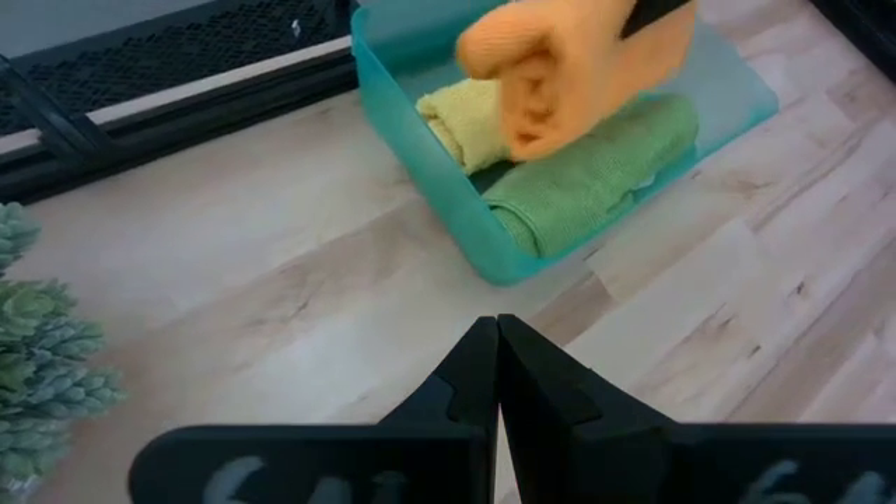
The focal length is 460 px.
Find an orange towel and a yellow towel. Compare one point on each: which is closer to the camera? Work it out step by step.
Orange towel: pixel (546, 46), depth ≈ 21.6 cm
Yellow towel: pixel (458, 111), depth ≈ 27.8 cm
Compare the depths: 21.6 < 27.8
Closer: orange towel
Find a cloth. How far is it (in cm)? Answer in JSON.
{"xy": [562, 195], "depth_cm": 25.7}
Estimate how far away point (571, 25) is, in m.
0.21
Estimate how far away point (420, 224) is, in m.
0.29
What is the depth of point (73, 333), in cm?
17.0
